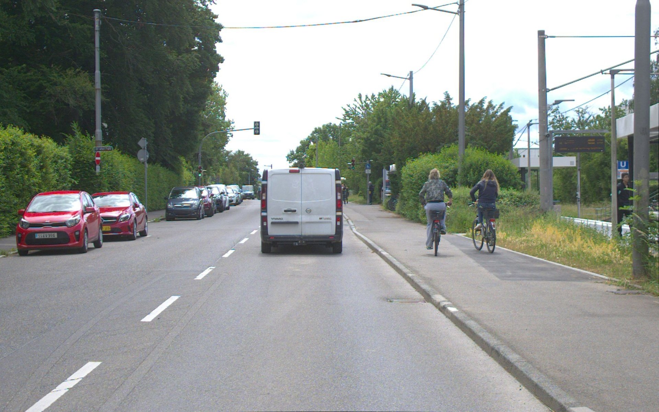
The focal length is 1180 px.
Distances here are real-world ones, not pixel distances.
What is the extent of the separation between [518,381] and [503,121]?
49075mm

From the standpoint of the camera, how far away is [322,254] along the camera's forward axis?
1066 inches

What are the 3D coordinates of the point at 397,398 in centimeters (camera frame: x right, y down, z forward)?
(52, 146, 878)

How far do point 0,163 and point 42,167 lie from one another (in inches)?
189

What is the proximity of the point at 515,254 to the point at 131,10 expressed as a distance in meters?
47.4

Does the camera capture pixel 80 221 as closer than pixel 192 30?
Yes

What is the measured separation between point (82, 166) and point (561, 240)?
2778 cm

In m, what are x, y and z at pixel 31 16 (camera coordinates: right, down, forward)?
(-15.98, -9.92, 63.63)

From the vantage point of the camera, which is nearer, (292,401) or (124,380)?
(292,401)

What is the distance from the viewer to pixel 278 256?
85.2ft

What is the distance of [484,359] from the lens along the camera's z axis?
10.8m

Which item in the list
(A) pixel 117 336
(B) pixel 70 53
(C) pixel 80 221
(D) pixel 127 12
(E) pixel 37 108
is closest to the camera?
(A) pixel 117 336

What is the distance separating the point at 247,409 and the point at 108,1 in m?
57.8

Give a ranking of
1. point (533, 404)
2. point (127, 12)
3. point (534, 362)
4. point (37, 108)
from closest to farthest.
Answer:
1. point (533, 404)
2. point (534, 362)
3. point (37, 108)
4. point (127, 12)

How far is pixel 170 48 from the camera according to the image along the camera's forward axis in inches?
2781

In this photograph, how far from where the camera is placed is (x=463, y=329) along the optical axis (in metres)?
13.0

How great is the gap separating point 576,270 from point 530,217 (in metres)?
16.5

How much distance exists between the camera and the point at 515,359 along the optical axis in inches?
398

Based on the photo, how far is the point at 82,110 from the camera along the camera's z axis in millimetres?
66506

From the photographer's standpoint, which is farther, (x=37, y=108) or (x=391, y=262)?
(x=37, y=108)

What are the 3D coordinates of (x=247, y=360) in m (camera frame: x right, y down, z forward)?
(-0.73, 1.44, 10.75)

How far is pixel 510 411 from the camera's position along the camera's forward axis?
27.5ft

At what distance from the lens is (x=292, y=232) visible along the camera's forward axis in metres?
25.6
